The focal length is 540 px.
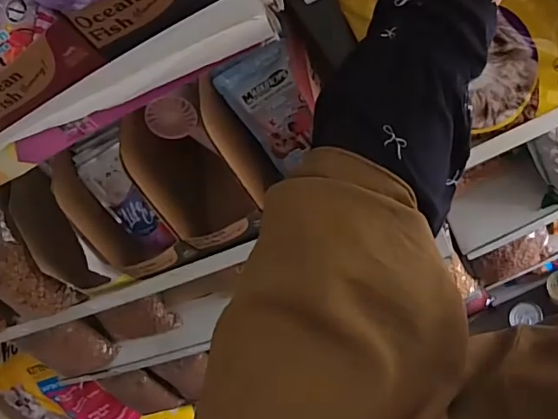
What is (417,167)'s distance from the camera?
280mm

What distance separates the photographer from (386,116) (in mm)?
272

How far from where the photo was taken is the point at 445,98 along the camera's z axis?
0.272m

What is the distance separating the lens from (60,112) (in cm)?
34.1

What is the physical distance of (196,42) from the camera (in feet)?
1.011

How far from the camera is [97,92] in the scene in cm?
33.0

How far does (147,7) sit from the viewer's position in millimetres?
286

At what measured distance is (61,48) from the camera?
0.985ft

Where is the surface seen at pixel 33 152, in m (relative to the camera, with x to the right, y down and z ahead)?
(-0.183, -0.033, 0.365)

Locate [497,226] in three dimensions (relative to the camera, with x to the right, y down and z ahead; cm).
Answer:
(32.7, 3.3, 76.9)

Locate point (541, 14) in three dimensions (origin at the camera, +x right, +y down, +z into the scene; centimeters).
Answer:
(24.4, -18.0, 43.6)

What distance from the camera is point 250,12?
29.7 centimetres

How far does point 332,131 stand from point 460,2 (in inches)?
3.94
